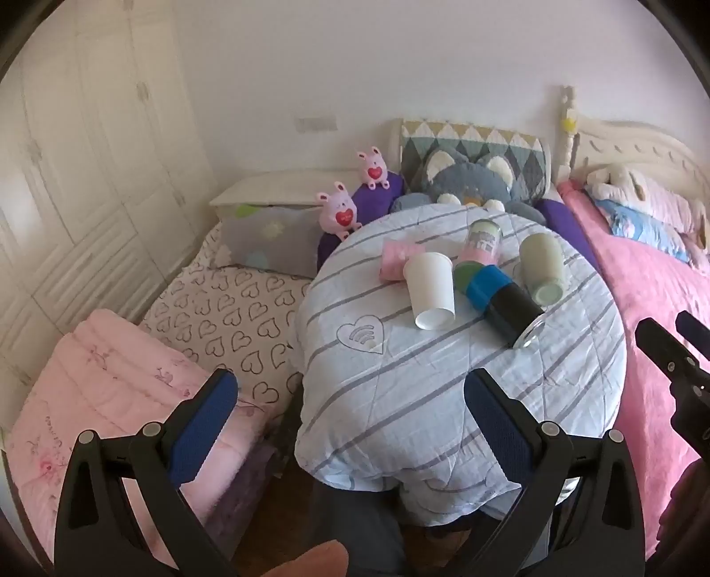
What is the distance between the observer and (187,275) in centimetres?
126.8

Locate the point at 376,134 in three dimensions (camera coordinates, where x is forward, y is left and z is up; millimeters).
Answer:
(1272, -147, 834)

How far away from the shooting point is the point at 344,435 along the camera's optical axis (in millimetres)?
304

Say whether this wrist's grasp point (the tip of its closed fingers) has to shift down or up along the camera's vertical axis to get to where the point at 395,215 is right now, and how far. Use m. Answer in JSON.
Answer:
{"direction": "up", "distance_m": 0.204}

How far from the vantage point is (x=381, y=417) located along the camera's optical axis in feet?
0.935

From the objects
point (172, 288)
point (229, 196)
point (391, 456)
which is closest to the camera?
point (391, 456)

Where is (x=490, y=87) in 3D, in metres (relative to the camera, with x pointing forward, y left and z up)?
(0.864, -0.651, 0.939)

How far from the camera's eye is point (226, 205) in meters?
1.462

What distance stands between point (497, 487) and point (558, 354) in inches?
7.73

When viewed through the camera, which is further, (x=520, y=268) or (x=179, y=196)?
(x=179, y=196)

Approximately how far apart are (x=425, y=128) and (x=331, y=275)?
983mm

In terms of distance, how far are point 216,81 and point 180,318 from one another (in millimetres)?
1524

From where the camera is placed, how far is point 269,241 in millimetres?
1159

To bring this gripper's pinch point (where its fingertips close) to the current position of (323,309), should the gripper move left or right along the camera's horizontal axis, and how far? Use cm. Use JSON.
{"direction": "left", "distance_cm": 3.7}

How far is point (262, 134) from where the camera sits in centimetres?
148.5

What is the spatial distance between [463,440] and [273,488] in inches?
33.10

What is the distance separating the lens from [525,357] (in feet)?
0.992

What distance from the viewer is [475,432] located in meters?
0.250

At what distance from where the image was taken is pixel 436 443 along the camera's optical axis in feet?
0.828

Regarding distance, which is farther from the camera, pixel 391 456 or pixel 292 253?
pixel 292 253

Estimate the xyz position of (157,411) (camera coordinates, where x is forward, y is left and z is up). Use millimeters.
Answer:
(487, 453, -284)

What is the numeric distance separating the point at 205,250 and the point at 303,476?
1.247m

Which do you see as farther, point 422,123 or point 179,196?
point 179,196

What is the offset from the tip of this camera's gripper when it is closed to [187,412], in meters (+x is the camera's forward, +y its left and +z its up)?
(-0.056, 0.054, -0.006)

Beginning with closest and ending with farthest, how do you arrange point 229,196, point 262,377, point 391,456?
point 391,456, point 262,377, point 229,196

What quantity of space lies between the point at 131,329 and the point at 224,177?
1480 mm

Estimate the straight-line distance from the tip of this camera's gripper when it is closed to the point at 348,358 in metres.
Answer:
0.219
